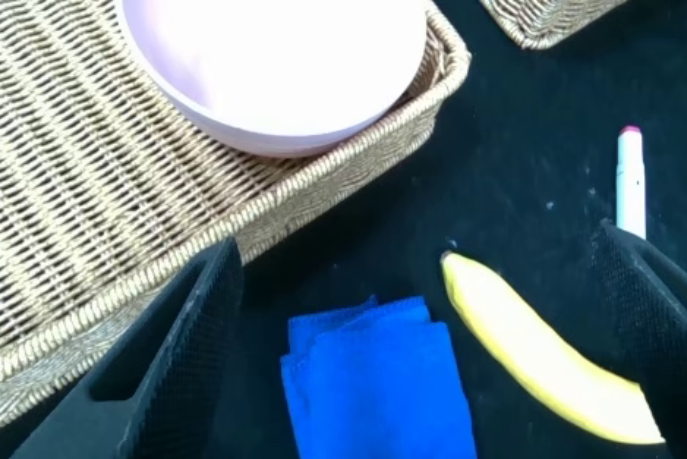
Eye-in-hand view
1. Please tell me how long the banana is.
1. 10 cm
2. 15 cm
2. 15 cm
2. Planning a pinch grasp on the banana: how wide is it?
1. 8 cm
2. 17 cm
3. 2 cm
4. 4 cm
4. 4 cm
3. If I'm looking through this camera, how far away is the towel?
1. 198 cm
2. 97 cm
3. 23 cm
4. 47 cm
3. 23 cm
